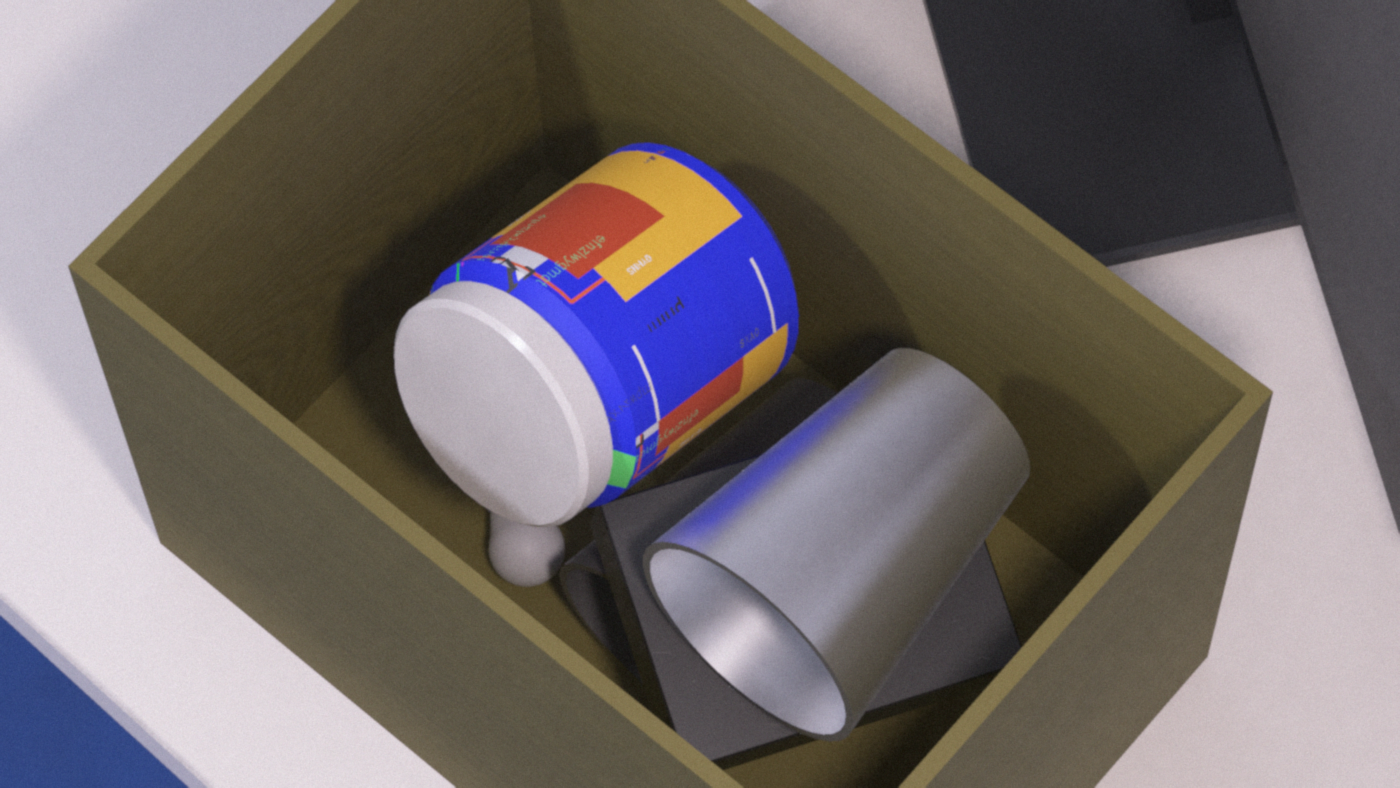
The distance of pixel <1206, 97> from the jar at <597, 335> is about 0.33 meters.
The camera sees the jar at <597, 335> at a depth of 1.36 meters.
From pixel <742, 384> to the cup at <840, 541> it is 0.09 meters.
